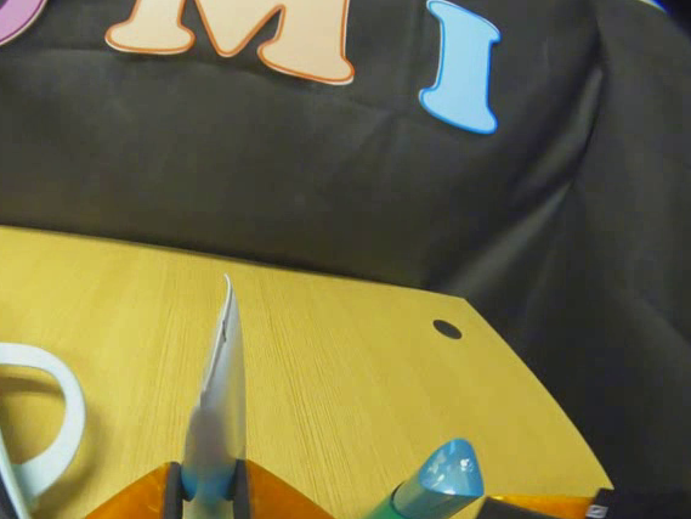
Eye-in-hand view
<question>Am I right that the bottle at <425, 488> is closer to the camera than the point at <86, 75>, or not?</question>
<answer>yes</answer>
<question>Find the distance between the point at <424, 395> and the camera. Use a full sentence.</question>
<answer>The estimated depth of the point at <424, 395> from the camera is 42 centimetres.</answer>
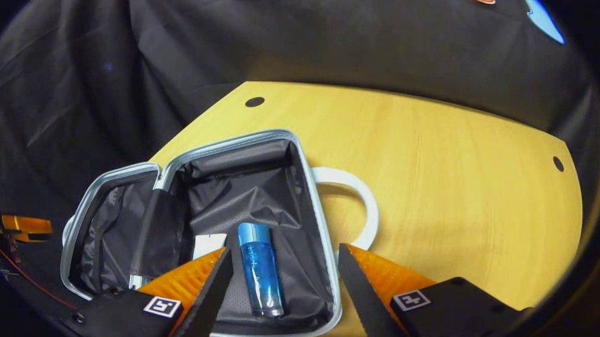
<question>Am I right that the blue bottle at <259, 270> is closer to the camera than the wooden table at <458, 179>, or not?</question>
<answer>yes</answer>
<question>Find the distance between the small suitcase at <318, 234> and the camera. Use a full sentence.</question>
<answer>The estimated depth of the small suitcase at <318, 234> from the camera is 20 centimetres.</answer>
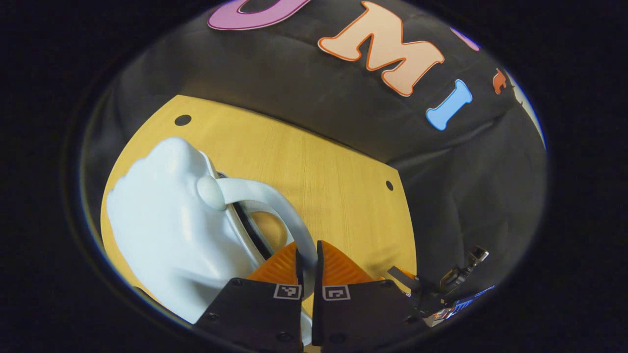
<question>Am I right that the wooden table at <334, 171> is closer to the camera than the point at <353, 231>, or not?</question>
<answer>no</answer>
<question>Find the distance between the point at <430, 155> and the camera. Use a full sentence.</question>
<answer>The estimated depth of the point at <430, 155> from the camera is 66 centimetres.</answer>
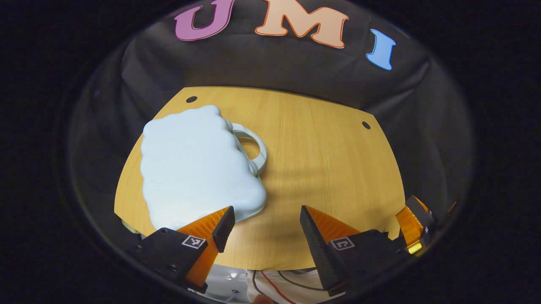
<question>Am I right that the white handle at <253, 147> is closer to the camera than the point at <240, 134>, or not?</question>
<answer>no</answer>
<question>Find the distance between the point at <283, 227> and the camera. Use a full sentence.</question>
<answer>The estimated depth of the point at <283, 227> from the camera is 28 centimetres.</answer>
